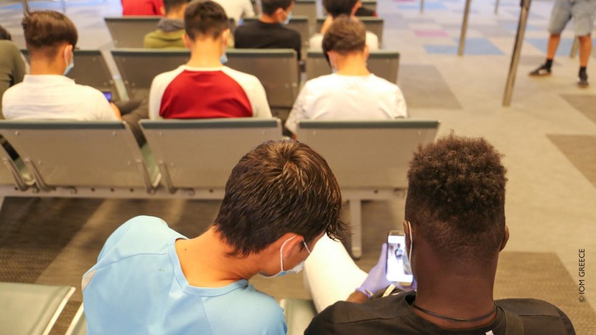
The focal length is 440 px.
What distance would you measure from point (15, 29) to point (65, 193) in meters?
6.73

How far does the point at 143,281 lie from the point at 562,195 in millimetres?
2871

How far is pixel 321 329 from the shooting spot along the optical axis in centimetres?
96

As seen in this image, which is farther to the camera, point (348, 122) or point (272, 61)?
point (272, 61)

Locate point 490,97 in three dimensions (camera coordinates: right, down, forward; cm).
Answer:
(200, -73, 453)

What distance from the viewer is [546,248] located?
7.97ft

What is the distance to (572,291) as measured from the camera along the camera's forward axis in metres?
2.16

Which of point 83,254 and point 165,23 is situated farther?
point 165,23

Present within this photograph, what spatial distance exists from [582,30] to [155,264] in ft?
17.1

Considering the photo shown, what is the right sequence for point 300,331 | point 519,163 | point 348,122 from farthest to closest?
point 519,163 → point 348,122 → point 300,331

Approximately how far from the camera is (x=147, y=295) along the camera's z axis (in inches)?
35.7

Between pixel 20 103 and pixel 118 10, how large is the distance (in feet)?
24.8

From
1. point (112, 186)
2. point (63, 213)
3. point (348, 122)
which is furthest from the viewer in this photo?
point (63, 213)

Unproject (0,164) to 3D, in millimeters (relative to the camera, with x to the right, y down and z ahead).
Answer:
(-1450, -15, 2121)

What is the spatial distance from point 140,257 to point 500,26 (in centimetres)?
801

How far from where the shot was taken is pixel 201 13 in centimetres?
237

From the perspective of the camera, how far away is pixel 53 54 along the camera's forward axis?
2211 mm

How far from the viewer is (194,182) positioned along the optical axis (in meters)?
2.23

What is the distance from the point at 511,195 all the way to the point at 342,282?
5.99 ft

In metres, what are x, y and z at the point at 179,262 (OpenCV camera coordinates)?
(-0.25, 0.20, 0.93)

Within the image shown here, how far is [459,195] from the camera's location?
0.86 m

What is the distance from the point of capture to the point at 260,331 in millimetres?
876

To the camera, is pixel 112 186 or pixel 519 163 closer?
pixel 112 186
